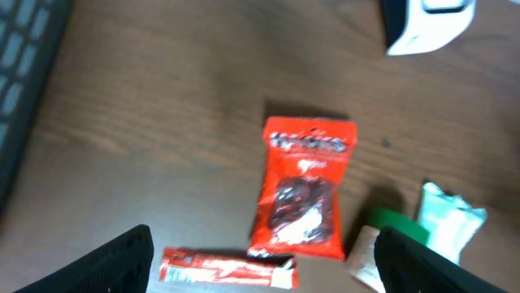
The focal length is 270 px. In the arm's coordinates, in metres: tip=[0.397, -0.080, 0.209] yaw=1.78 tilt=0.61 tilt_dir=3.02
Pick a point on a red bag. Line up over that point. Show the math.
Red bag: at (311, 142)
Where the gripper would land: (219, 197)
Error right in the picture: about 0.099 m
Error up in the picture: about 0.063 m
Picture right, in the arm's axes = (cos(yaw), sin(yaw)) = (cos(1.78), sin(1.78)) = (-0.208, 0.978)
Picture up, in the arm's axes = (-sin(yaw), cos(yaw)) = (-0.978, -0.208)
Move = error right * picture right + error up * picture up = 0.099 * (-0.208, 0.978) + 0.063 * (-0.978, -0.208) = (-0.082, 0.084) m
Target = tip + move = (0.397, -0.080) + (-0.082, 0.084) = (0.315, 0.004) m
Length of the move = sqrt((-0.082)^2 + 0.084^2) = 0.117 m
Lined up before moving (within 0.02 m)? 0.117 >= 0.02, so no
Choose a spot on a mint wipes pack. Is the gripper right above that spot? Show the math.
Mint wipes pack: at (452, 220)
Where the gripper would land: (219, 197)
Error right in the picture: about 0.291 m
Error up in the picture: about -0.030 m
Picture right, in the arm's axes = (cos(yaw), sin(yaw)) = (cos(1.78), sin(1.78)) = (-0.208, 0.978)
Picture up, in the arm's axes = (-sin(yaw), cos(yaw)) = (-0.978, -0.208)
Move = error right * picture right + error up * picture up = 0.291 * (-0.208, 0.978) + (-0.030) * (-0.978, -0.208) = (-0.031, 0.291) m
Target = tip + move = (0.397, -0.080) + (-0.031, 0.291) = (0.366, 0.211) m
Length of the move = sqrt((-0.031)^2 + 0.291^2) = 0.293 m
Lined up (within 0.02 m)? 0.293 >= 0.02, so no
